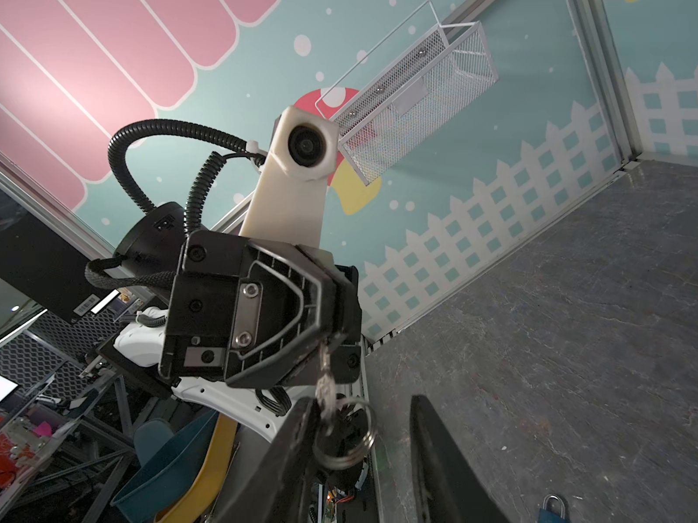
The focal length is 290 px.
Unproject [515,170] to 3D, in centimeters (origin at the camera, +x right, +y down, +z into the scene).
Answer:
(37.1, -18.9, 62.4)

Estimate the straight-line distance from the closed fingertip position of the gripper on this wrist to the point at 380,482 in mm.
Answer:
474

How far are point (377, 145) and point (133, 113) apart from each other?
0.47 m

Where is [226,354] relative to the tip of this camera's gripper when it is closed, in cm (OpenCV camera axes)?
(-6.1, -0.6, 4.7)

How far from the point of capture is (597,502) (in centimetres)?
30.0

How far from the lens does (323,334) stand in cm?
9.7

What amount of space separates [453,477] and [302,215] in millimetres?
135

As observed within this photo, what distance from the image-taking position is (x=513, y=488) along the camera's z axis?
0.35 meters

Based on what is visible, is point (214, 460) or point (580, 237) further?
point (214, 460)

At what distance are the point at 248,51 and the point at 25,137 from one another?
1.458ft

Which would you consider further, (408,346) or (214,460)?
(214,460)

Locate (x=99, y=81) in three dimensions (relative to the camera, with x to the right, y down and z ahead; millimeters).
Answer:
(-445, -303, 535)

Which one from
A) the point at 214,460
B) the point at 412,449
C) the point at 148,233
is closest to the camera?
the point at 412,449

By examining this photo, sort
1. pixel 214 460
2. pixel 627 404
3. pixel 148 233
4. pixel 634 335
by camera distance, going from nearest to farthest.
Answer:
pixel 148 233 < pixel 627 404 < pixel 634 335 < pixel 214 460

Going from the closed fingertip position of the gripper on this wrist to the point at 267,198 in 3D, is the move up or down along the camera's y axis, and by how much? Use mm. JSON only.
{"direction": "up", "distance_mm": 80}

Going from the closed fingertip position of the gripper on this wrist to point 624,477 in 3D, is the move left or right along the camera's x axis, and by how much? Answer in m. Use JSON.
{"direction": "right", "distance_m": 0.283}

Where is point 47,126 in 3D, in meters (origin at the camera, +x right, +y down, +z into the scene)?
(-0.556, -0.235, 0.562)

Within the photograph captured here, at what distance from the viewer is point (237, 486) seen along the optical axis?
2.248ft

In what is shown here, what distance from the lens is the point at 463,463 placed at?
6.7cm

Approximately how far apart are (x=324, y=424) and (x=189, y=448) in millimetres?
732

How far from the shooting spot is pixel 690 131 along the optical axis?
0.48m

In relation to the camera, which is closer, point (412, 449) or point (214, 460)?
point (412, 449)

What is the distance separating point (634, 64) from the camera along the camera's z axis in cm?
49.6

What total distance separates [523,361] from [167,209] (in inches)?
19.60

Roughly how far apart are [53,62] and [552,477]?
3.126 ft

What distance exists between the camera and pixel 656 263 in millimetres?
409

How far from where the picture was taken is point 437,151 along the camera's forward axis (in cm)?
60.1
